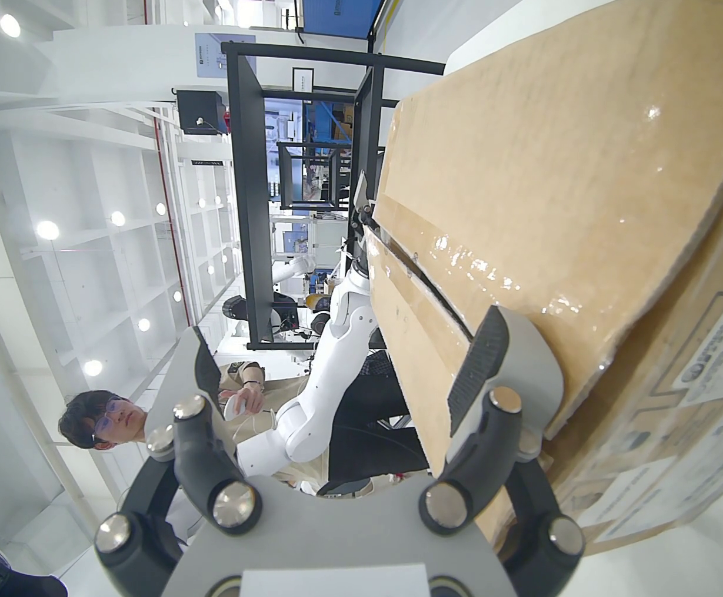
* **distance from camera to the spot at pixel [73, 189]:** 126.5 inches
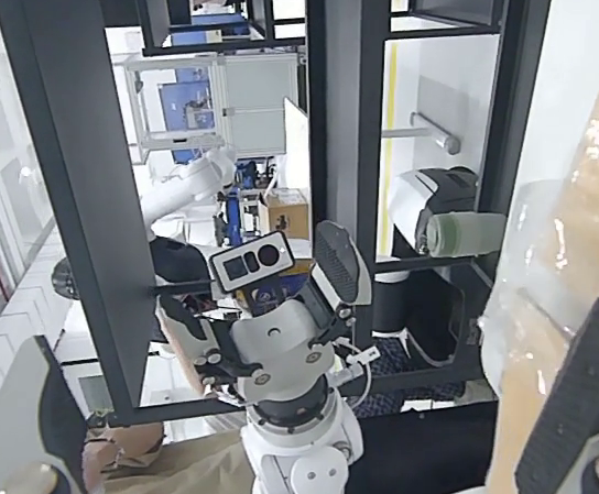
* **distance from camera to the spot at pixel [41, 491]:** 3.0 inches
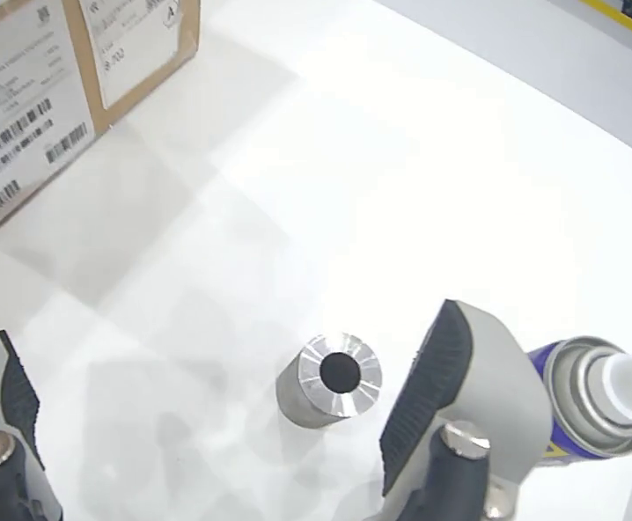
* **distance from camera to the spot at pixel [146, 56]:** 10.1 inches
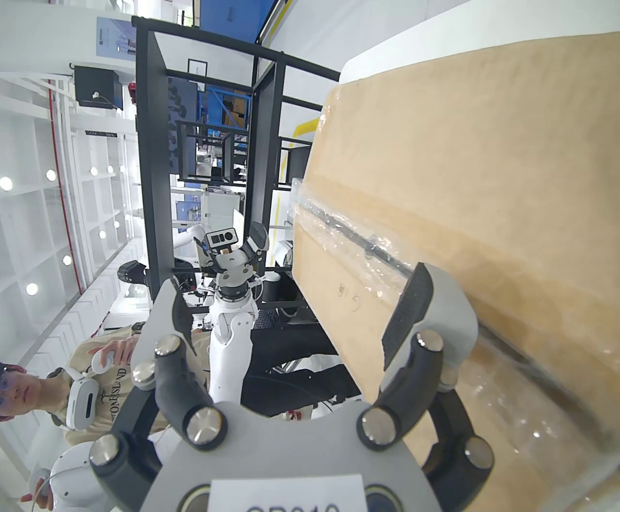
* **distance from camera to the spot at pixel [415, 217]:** 5.7 inches
